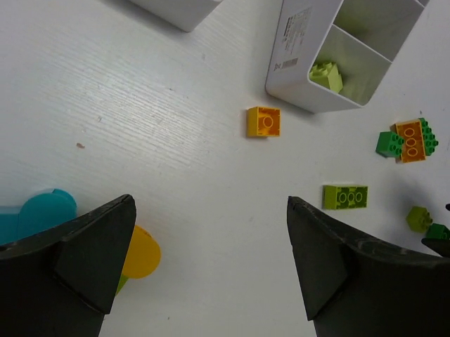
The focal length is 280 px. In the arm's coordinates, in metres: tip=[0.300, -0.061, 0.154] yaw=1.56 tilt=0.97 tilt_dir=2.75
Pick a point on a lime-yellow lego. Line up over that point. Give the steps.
Lime-yellow lego: pixel (324, 74)
Where the gripper would land: (146, 186)
Error right in the image ≈ 0.177 m
Error up in the image ≈ 0.122 m
Image right, in the arm's axes = (cos(yaw), sin(yaw)) = (cos(1.56), sin(1.56)) = (0.011, 1.000)
Image up, in the arm's axes = (-sin(yaw), cos(yaw)) = (-1.000, 0.011)
Move = error right × image right + error up × image up = 0.177 × (0.011, 1.000) + 0.122 × (-1.000, 0.011) = (-0.120, 0.178) m
Target = tip + move = (0.300, -0.061) + (-0.120, 0.178) = (0.180, 0.117) m
Distance to move = √((-0.120)² + 0.178²) = 0.215 m
Already lined up (within 0.02 m)? 0.215 ≥ 0.02, so no
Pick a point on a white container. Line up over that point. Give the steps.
White container: pixel (375, 38)
Where the gripper would land: (146, 186)
Error right in the image ≈ 0.237 m
Error up in the image ≈ 0.167 m
Image right, in the arm's axes = (cos(yaw), sin(yaw)) = (cos(1.56), sin(1.56)) = (0.011, 1.000)
Image up, in the arm's axes = (-sin(yaw), cos(yaw)) = (-1.000, 0.011)
Move = error right × image right + error up × image up = 0.237 × (0.011, 1.000) + 0.167 × (-1.000, 0.011) = (-0.164, 0.239) m
Target = tip + move = (0.300, -0.061) + (-0.164, 0.239) = (0.136, 0.178) m
Distance to move = √((-0.164)² + 0.239²) = 0.290 m
Already lined up (within 0.02 m)? 0.290 ≥ 0.02, so no
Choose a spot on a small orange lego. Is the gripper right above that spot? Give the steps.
Small orange lego: pixel (263, 119)
Where the gripper would land: (146, 186)
Error right in the image ≈ 0.121 m
Error up in the image ≈ 0.072 m
Image right, in the arm's axes = (cos(yaw), sin(yaw)) = (cos(1.56), sin(1.56)) = (0.011, 1.000)
Image up, in the arm's axes = (-sin(yaw), cos(yaw)) = (-1.000, 0.011)
Move = error right × image right + error up × image up = 0.121 × (0.011, 1.000) + 0.072 × (-1.000, 0.011) = (-0.071, 0.122) m
Target = tip + move = (0.300, -0.061) + (-0.071, 0.122) = (0.229, 0.061) m
Distance to move = √((-0.071)² + 0.122²) = 0.141 m
Lined up (within 0.02 m)? 0.141 ≥ 0.02, so no
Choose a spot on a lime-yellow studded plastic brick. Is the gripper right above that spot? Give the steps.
Lime-yellow studded plastic brick: pixel (338, 196)
Where the gripper would land: (146, 186)
Error right in the image ≈ 0.247 m
Error up in the image ≈ -0.019 m
Image right, in the arm's axes = (cos(yaw), sin(yaw)) = (cos(1.56), sin(1.56)) = (0.011, 1.000)
Image up, in the arm's axes = (-sin(yaw), cos(yaw)) = (-1.000, 0.011)
Move = error right × image right + error up × image up = 0.247 × (0.011, 1.000) + (-0.019) × (-1.000, 0.011) = (0.022, 0.247) m
Target = tip + move = (0.300, -0.061) + (0.022, 0.247) = (0.322, 0.186) m
Distance to move = √(0.022² + 0.247²) = 0.248 m
Lined up (within 0.02 m)? 0.248 ≥ 0.02, so no
